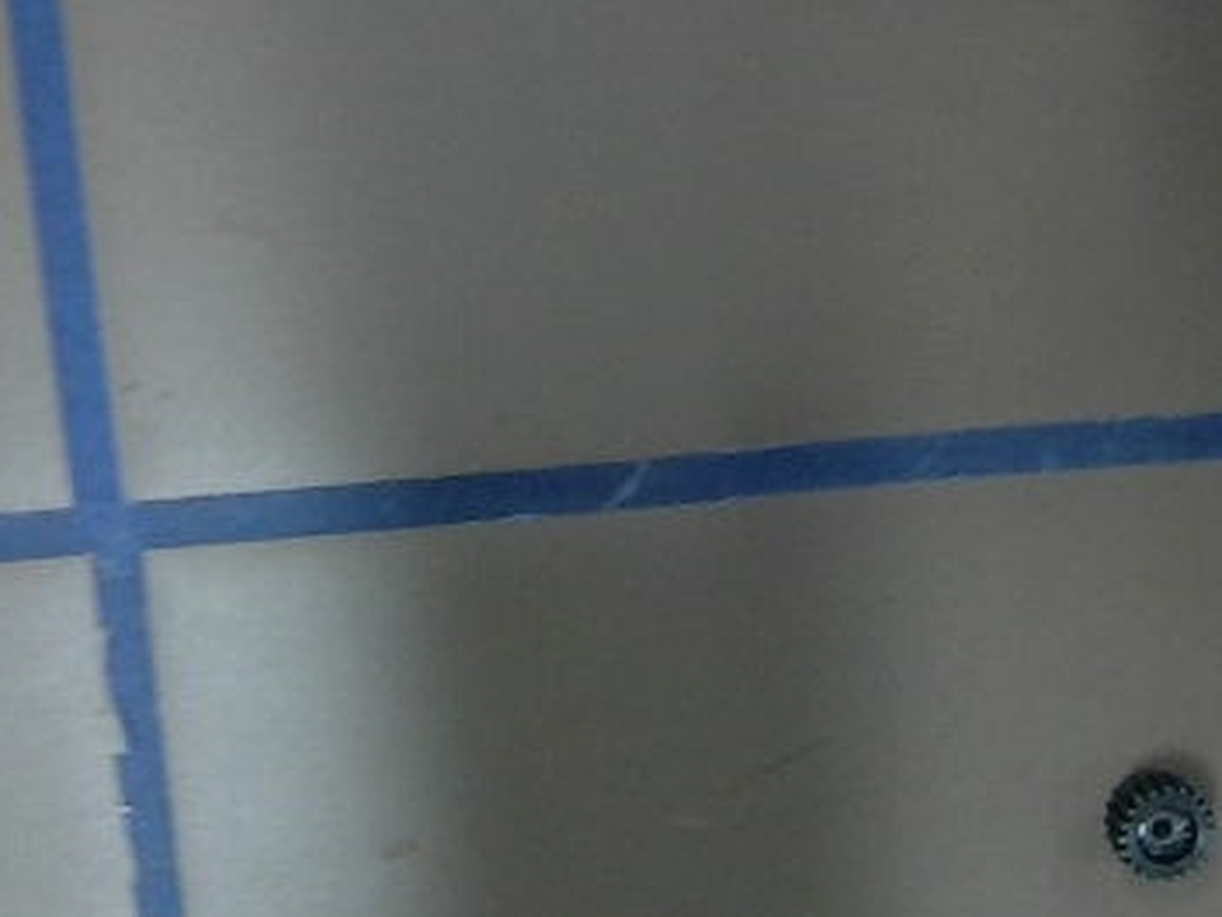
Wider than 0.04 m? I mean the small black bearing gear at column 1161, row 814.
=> Nope.
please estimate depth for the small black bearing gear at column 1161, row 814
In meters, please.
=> 0.345 m.
